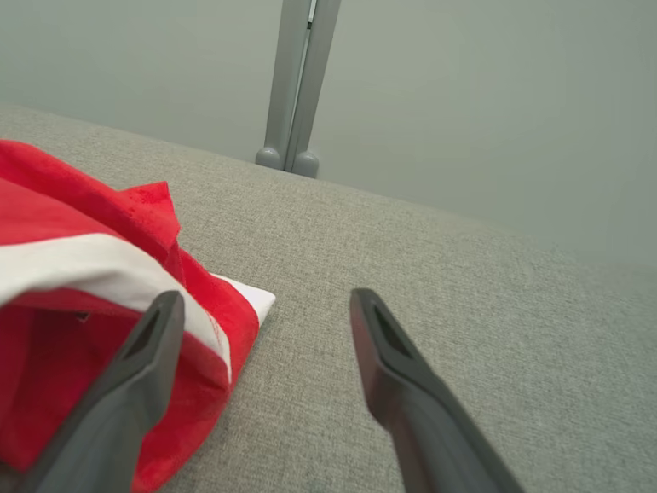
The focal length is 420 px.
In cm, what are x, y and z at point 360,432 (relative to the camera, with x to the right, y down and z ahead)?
(1.3, 7.4, 17.0)

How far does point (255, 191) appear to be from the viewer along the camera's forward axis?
12.18 inches

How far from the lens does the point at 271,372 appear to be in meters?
0.18

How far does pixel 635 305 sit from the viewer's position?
1.002ft

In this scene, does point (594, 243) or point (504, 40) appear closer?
point (504, 40)

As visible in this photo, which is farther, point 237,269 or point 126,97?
point 126,97

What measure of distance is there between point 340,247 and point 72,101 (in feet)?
2.02

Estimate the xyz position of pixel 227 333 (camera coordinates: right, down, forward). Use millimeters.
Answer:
(-39, 34, 161)

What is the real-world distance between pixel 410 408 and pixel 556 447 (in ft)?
0.50

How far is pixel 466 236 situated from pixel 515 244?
0.118ft

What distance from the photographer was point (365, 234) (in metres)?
0.29

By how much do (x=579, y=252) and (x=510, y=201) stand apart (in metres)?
0.33

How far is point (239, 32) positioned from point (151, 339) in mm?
580

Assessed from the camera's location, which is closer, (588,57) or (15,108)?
(15,108)

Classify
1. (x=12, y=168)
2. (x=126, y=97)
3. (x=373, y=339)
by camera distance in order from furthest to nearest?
(x=126, y=97), (x=12, y=168), (x=373, y=339)

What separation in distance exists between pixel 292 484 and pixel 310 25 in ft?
1.84

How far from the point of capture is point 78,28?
58.0 cm

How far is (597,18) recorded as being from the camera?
1.742 feet

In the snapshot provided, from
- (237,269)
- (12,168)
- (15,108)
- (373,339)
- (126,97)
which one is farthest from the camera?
(126,97)

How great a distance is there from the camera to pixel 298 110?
0.62 meters

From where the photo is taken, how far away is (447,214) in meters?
0.36

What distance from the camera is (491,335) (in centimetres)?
23.8

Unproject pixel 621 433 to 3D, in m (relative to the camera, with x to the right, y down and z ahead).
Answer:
(0.132, 0.085, 0.209)
